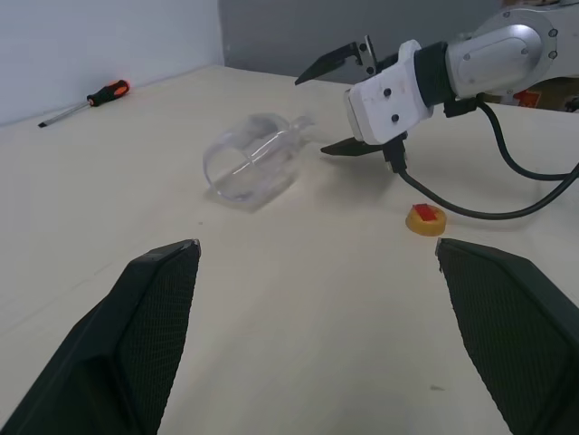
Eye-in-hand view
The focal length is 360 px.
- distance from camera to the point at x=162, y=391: 7.5 centimeters.
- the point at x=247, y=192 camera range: 36.4 centimeters.
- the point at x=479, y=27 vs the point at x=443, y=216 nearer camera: The point at x=479, y=27.
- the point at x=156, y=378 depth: 7.2 centimeters.
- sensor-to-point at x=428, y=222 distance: 29.4 centimeters.
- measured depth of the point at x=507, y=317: 7.2 centimeters.
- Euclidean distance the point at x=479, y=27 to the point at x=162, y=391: 29.7 centimeters.
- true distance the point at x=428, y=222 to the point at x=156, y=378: 26.6 centimeters.
